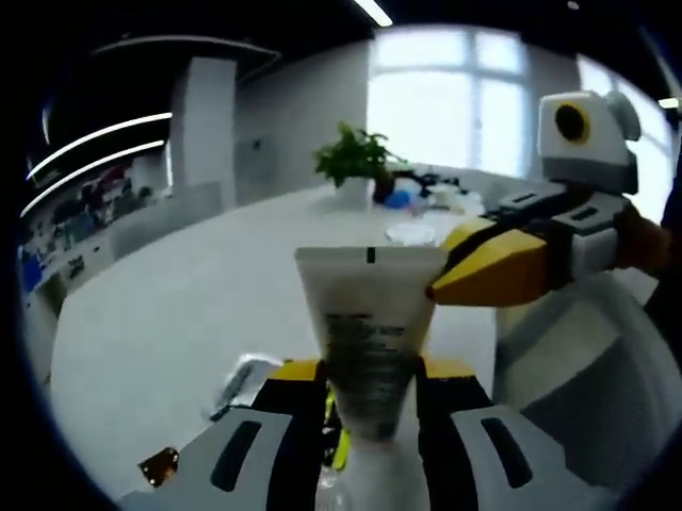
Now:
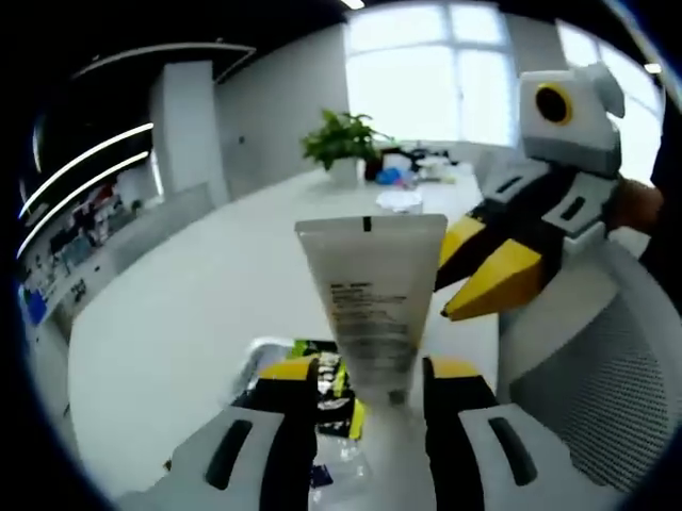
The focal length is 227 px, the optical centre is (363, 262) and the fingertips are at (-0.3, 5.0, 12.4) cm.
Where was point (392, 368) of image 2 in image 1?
[382, 401]
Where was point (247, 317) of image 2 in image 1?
[239, 329]
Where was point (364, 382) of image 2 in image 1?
[353, 413]
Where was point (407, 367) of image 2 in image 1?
[397, 400]
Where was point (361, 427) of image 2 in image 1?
[345, 457]
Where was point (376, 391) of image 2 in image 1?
[364, 423]
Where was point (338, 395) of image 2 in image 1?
[324, 423]
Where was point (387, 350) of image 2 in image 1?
[379, 382]
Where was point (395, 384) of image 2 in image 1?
[384, 417]
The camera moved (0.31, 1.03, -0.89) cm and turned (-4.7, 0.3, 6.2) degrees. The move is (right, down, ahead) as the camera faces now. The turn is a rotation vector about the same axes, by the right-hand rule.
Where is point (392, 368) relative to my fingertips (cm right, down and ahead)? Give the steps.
Match in image 1: (382, 401)
Lens distortion: too large to triangulate
Depth by eye: about 13.1 cm
Right of the camera: about 1.8 cm
Down from the camera: about 6.7 cm
From the fingertips = (right, down, depth) - fingertips = (1.8, 6.7, 13.1) - (-0.3, 5.0, 12.4) = (2.1, 1.7, 0.7) cm
Would the fingertips close on that exact spot? maybe
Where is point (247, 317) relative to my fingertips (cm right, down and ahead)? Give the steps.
Match in image 1: (239, 329)
Lens distortion: too large to triangulate
Depth by eye: about 30.6 cm
Right of the camera: about -17.6 cm
Down from the camera: about 8.4 cm
From the fingertips = (right, down, depth) - fingertips = (-17.6, 8.4, 30.6) - (-0.3, 5.0, 12.4) = (-17.3, 3.4, 18.2) cm
Would the fingertips close on that exact spot? no
